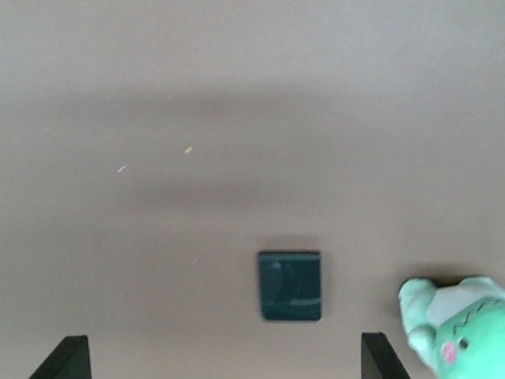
lateral correction for the green plush dinosaur seen at (490,350)	right: 19.8 centimeters
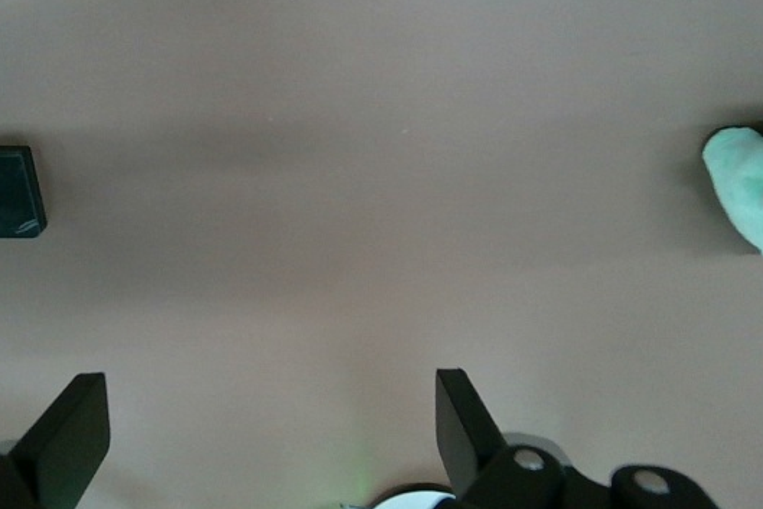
lateral correction for the green plush dinosaur seen at (736,150)	right: 33.7 centimeters
